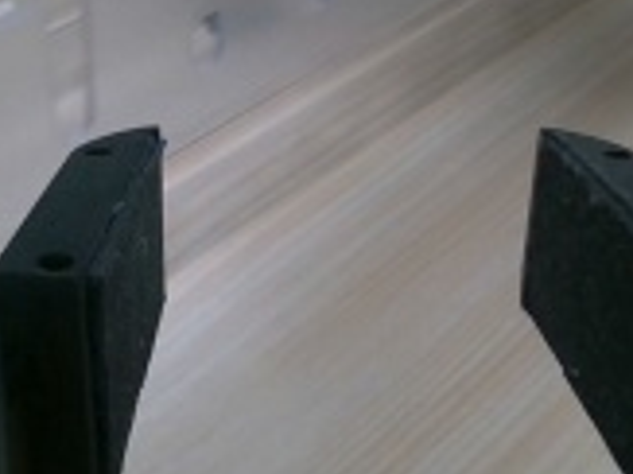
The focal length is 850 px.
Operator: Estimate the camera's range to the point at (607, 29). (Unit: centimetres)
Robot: ~28.1 centimetres.
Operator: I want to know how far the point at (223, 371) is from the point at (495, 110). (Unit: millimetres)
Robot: ~117 millimetres.
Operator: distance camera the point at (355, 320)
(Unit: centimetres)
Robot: ~20.8 centimetres.
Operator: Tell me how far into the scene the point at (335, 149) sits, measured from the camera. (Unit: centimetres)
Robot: ~23.9 centimetres.
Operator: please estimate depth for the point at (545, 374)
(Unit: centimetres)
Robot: ~20.5 centimetres.
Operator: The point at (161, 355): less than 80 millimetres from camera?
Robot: No.
